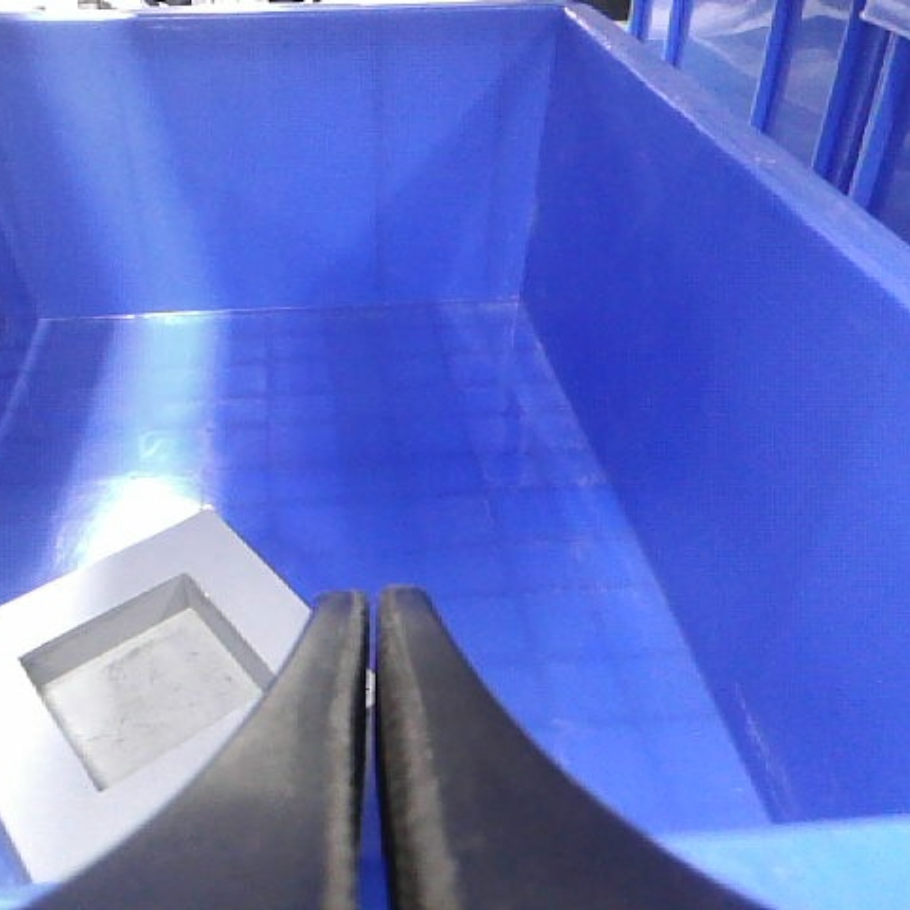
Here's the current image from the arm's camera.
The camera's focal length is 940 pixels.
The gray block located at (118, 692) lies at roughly 10.1 in from the camera.
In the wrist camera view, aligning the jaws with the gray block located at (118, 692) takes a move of 2.6 in left and 3.5 in down.
